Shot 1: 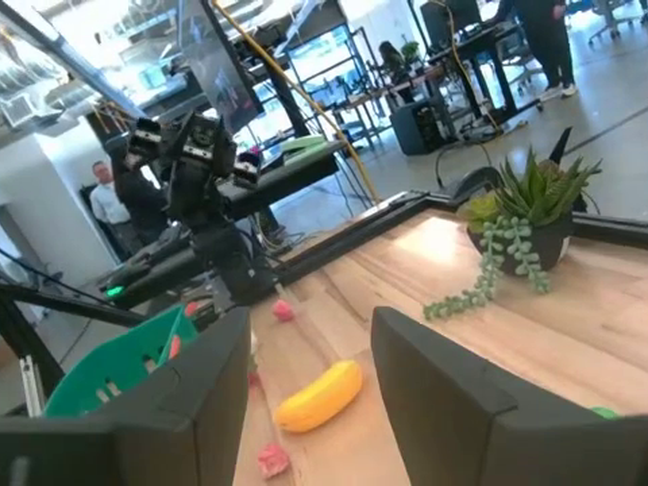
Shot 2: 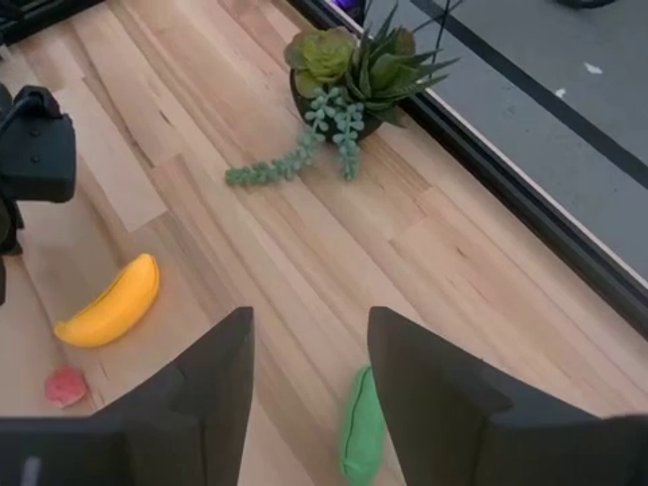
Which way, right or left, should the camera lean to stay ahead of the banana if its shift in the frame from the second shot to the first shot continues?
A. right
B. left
A.
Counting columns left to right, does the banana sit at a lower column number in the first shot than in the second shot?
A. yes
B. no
B.
